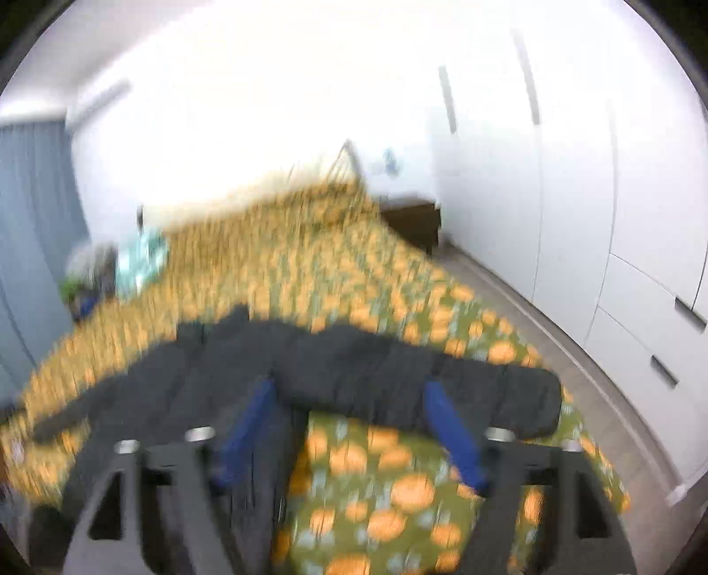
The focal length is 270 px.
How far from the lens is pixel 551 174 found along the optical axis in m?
0.724

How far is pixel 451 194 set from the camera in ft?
5.433

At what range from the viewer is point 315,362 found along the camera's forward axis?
16.45 inches

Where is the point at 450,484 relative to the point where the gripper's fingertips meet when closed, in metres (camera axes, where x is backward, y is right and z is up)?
(-0.105, 0.108, -0.157)

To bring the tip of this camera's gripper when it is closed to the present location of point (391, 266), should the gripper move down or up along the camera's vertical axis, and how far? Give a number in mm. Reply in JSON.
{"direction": "up", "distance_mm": 148}

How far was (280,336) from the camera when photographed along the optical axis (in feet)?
1.631

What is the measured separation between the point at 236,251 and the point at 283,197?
47.8cm

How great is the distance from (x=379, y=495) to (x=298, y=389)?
0.630ft

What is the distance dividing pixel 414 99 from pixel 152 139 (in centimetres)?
200.1

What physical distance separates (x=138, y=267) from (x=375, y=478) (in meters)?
1.757

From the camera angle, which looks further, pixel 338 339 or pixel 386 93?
pixel 386 93

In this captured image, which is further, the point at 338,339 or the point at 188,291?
the point at 188,291

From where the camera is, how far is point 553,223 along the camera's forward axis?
80.9 cm

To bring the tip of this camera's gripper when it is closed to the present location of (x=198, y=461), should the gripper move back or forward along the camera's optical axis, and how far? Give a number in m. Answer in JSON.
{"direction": "back", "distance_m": 0.067}

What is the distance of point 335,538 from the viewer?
199 millimetres

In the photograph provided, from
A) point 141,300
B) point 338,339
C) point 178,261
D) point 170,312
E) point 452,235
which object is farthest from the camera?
point 452,235

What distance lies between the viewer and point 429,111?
4.926 feet

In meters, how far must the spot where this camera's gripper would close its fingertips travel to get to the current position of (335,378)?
0.271

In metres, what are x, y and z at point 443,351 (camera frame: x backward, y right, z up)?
(-0.388, 0.141, -0.069)

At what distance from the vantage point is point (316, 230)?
4.235 feet

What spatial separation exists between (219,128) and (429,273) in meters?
1.813

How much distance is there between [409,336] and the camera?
47.4 cm

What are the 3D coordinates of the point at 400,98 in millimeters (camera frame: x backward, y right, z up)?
(-1520, 368, 1492)

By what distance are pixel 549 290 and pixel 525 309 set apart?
0.196m

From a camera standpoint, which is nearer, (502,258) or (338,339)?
(338,339)

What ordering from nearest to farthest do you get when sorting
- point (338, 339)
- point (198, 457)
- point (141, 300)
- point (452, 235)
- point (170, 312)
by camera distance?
point (198, 457) → point (338, 339) → point (170, 312) → point (141, 300) → point (452, 235)

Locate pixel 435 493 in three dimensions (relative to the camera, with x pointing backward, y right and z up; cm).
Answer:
(-22.8, 9.1, -19.9)
